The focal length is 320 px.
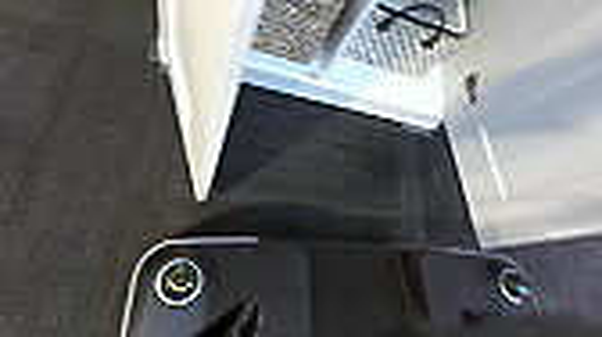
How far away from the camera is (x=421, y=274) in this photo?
1.697ft

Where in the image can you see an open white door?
(202, 91)

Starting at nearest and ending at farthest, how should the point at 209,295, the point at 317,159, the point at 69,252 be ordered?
the point at 209,295
the point at 69,252
the point at 317,159

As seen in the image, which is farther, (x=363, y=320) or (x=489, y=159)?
(x=489, y=159)

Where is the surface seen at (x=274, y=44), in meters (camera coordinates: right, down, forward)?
(-0.053, -0.311, 0.752)

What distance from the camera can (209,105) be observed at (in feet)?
1.114

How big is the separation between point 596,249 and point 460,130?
2.268 ft

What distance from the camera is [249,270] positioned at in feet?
1.407

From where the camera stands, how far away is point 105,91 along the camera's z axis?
706 millimetres

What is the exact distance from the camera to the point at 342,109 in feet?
2.993

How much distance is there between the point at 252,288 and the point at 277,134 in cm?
47.3

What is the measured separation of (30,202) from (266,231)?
455 millimetres

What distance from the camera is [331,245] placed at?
538 mm

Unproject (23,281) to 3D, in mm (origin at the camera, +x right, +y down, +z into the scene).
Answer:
(-477, 181, 556)

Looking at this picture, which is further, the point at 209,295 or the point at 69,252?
the point at 69,252

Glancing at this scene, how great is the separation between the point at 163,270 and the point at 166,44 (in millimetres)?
547

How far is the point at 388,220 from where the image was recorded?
0.846 meters

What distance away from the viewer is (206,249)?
0.422 metres
